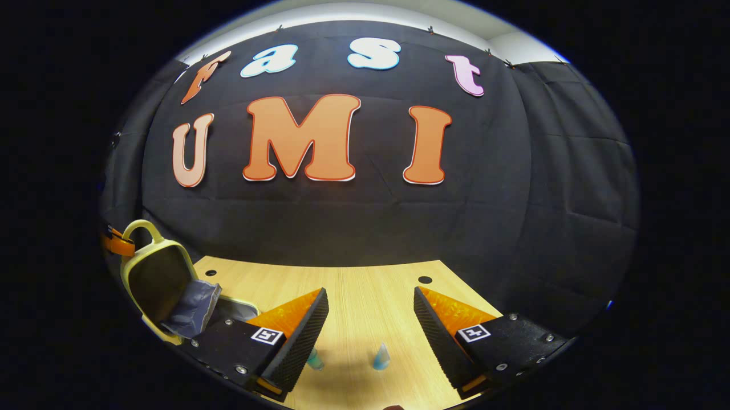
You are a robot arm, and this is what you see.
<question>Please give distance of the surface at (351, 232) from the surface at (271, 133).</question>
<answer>Around 44.9 centimeters</answer>
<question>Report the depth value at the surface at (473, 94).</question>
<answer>Around 50.5 centimeters</answer>
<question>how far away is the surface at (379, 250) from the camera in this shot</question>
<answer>Around 67.6 centimeters</answer>
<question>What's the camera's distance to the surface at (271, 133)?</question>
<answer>Around 45.3 centimeters</answer>
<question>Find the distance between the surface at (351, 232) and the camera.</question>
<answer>Around 62.5 centimeters</answer>
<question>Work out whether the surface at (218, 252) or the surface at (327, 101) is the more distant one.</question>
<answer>The surface at (218, 252)</answer>
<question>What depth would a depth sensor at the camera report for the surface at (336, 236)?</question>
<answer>Around 62.5 centimeters</answer>
